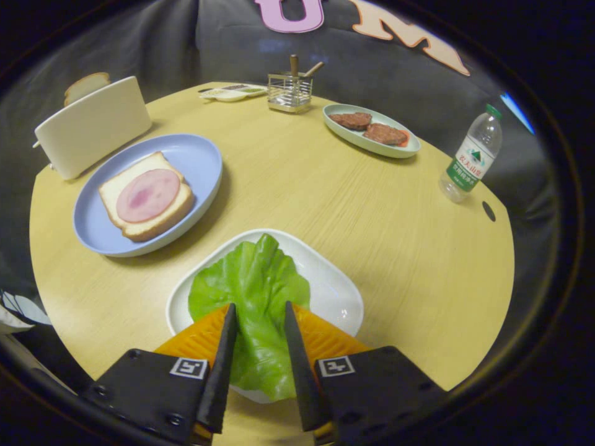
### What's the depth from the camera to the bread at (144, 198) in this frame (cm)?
It's about 16.9 cm away.

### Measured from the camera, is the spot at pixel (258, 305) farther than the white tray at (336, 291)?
No

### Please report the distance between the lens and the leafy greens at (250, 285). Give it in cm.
It's roughly 13.8 cm from the lens.

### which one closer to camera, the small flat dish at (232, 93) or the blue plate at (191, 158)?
Going with the blue plate.

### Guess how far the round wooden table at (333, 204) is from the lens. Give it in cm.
Close to 23.9 cm.

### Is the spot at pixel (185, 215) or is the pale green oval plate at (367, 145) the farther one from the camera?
The pale green oval plate at (367, 145) is further away.

